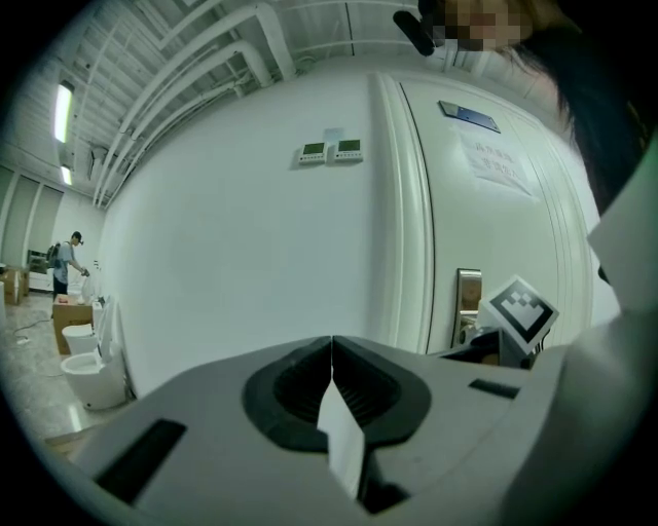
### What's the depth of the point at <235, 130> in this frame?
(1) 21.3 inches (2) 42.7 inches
1

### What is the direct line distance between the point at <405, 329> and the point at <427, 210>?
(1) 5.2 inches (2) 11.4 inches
2

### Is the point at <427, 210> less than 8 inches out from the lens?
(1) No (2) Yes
1

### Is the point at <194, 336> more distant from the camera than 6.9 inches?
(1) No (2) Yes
2

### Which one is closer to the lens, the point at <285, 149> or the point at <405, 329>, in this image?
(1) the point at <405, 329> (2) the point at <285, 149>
1

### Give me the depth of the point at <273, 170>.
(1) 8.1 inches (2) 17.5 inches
2

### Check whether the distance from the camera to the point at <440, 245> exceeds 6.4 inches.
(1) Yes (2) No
1

